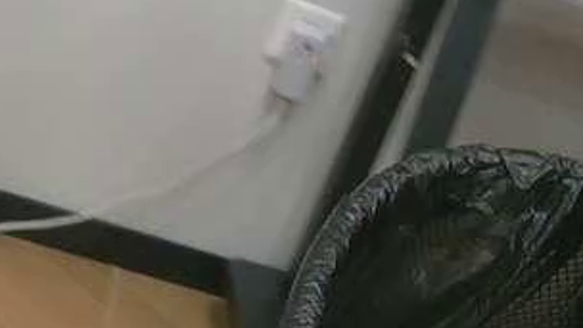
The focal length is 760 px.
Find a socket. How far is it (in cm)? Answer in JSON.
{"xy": [302, 37], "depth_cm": 96.8}
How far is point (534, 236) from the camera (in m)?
0.253
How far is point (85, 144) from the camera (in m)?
1.016
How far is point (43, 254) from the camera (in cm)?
103.1
